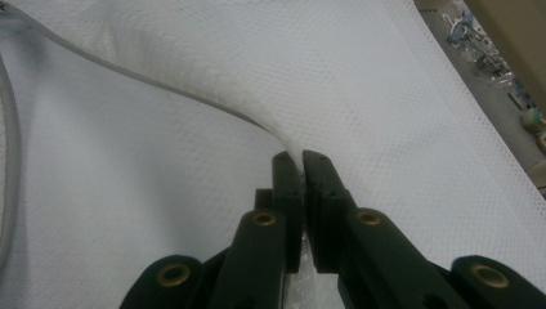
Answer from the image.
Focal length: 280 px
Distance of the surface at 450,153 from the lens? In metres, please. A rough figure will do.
0.29
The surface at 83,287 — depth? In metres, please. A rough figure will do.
0.14
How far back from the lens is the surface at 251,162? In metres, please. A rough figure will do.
0.20
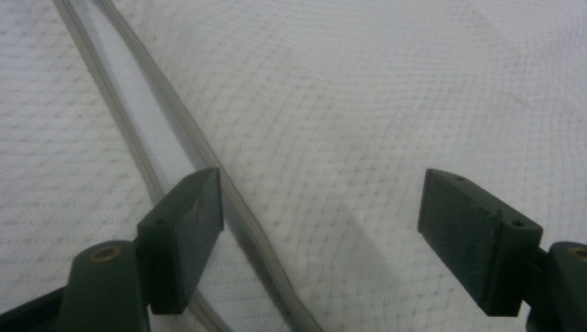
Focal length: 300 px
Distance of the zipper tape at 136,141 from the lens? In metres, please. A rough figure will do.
0.12
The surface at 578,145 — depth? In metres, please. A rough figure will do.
0.19
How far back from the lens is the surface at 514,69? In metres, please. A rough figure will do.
0.20
